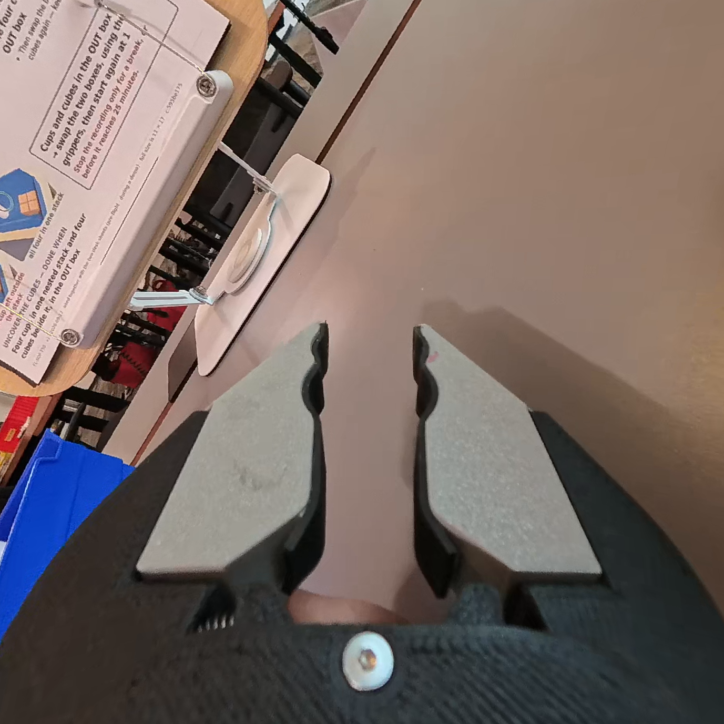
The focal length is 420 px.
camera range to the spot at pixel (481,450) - 8 centimeters
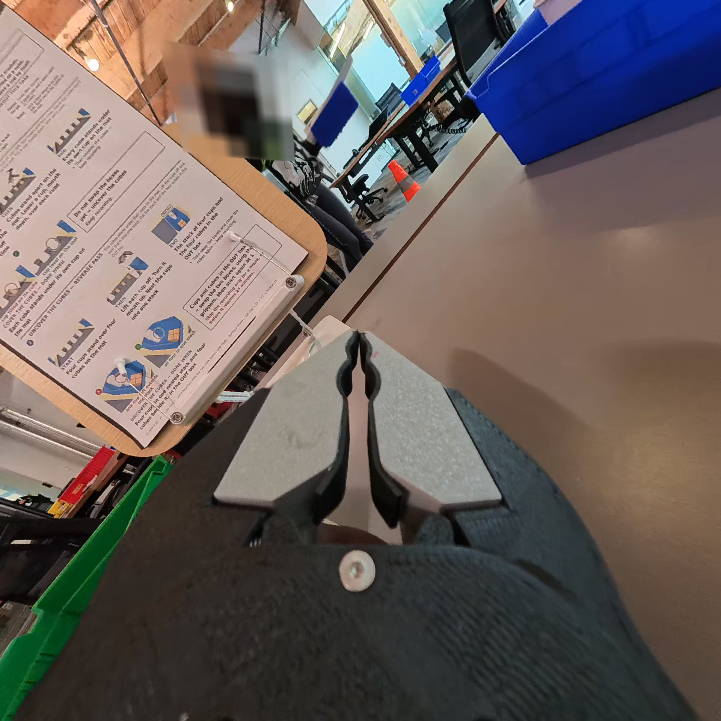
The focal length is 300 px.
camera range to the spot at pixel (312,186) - 188 centimeters
